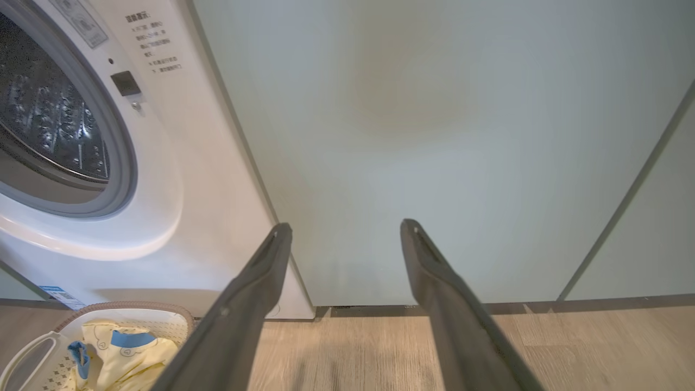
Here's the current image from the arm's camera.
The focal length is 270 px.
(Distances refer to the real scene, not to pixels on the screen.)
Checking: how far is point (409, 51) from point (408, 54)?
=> 0.2 cm
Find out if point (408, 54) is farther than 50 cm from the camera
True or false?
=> false
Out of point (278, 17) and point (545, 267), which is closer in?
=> point (278, 17)
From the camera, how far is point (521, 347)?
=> 46.2 cm
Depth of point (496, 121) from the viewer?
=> 24.5 cm
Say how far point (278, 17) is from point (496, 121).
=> 20.9 cm
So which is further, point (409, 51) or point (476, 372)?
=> point (409, 51)
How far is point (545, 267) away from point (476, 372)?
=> 41.9 cm
